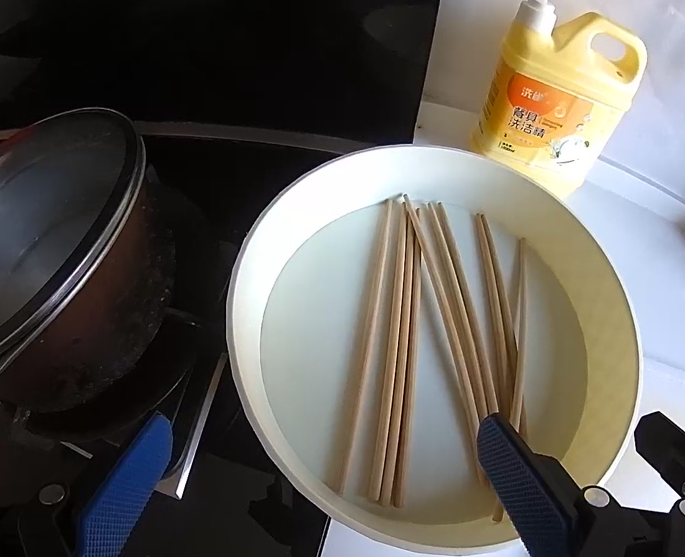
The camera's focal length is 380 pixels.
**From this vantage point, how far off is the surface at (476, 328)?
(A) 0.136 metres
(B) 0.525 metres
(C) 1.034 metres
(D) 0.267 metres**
(D) 0.267 metres

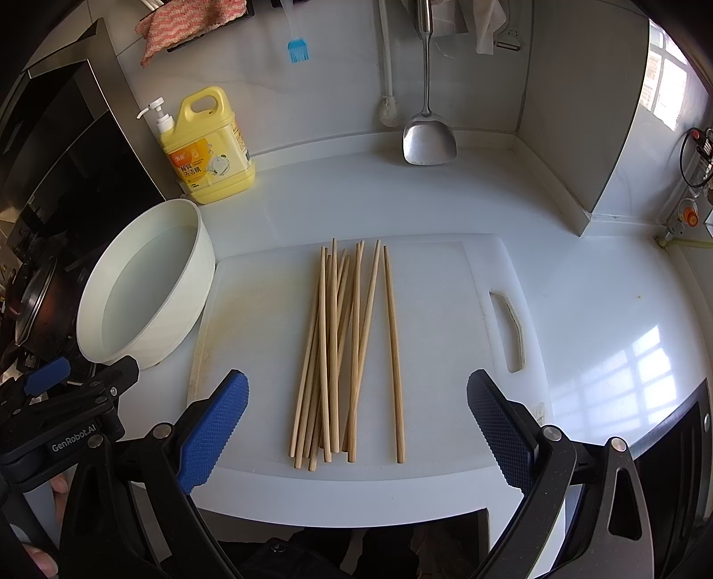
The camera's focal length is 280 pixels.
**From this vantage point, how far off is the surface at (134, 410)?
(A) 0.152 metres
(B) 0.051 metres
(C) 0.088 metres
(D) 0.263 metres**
(D) 0.263 metres

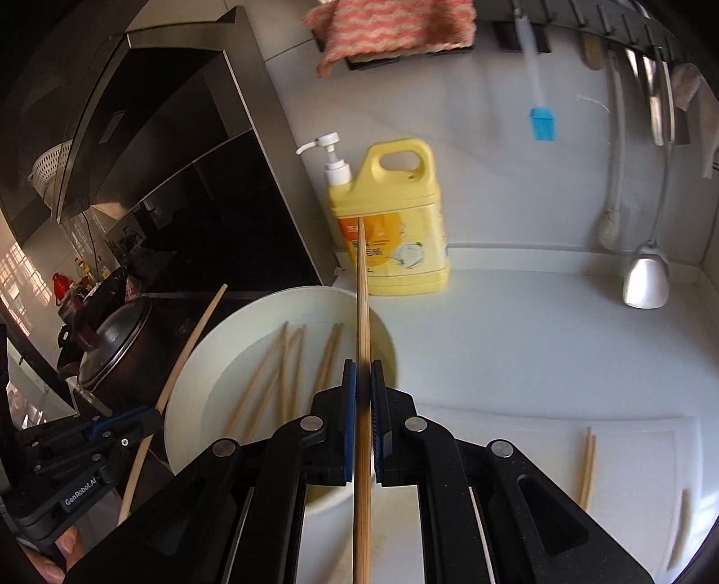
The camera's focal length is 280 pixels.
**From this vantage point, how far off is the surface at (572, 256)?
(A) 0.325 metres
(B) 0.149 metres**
(A) 0.325 metres

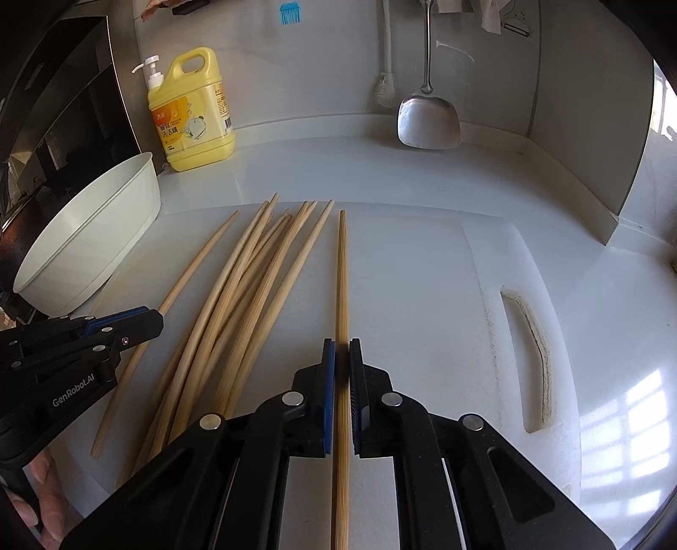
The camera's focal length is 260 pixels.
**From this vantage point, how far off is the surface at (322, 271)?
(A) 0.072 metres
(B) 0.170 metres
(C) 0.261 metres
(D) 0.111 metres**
(B) 0.170 metres

